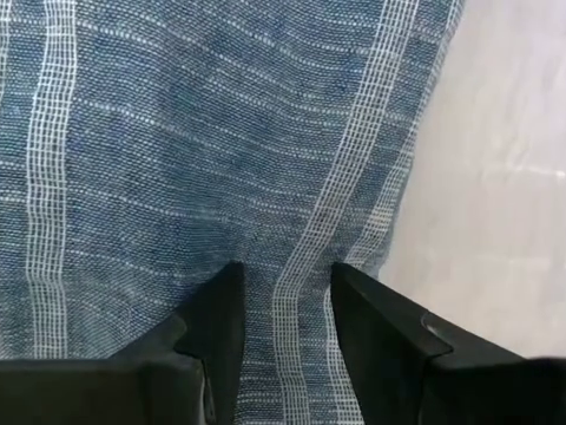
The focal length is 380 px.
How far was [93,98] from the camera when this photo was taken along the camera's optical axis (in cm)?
8.9

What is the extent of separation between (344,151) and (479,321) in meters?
0.157

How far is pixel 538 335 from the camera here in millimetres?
218

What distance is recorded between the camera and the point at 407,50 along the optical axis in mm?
108

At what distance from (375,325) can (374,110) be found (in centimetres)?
6.2

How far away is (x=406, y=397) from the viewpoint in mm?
66

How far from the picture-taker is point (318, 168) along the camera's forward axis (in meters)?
0.115

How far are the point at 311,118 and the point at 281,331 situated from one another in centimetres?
6.6

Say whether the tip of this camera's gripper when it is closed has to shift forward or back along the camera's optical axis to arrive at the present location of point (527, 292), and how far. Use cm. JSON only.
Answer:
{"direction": "forward", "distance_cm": 10.7}

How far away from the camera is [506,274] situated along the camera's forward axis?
21.6 centimetres

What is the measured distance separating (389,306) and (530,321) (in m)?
0.184

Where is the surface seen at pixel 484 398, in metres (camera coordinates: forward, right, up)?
(0.047, 0.024, -0.022)

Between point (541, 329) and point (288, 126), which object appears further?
point (541, 329)

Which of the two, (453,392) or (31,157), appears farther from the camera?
(31,157)

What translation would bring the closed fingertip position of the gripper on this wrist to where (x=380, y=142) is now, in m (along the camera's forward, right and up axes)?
(0.005, 0.027, 0.041)

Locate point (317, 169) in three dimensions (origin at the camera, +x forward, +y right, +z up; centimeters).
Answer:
(11.5, 1.0, 1.3)

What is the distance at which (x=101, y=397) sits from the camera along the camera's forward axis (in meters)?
0.034

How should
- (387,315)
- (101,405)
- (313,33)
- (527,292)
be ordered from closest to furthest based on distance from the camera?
(101,405) → (387,315) → (313,33) → (527,292)

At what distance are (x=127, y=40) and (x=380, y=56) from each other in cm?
6.6

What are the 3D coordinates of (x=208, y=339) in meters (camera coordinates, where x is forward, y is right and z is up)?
(0.063, -0.013, -0.021)

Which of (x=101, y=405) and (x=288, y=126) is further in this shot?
(x=288, y=126)

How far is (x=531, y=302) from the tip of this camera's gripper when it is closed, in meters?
0.174

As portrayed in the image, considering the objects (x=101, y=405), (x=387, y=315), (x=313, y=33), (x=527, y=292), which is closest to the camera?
(x=101, y=405)

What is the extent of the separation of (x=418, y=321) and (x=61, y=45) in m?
0.099

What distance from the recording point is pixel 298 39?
10.5cm

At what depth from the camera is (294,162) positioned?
0.114m

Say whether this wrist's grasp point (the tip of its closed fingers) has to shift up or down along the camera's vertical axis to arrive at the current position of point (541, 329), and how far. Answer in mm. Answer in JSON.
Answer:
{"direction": "down", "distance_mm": 44}
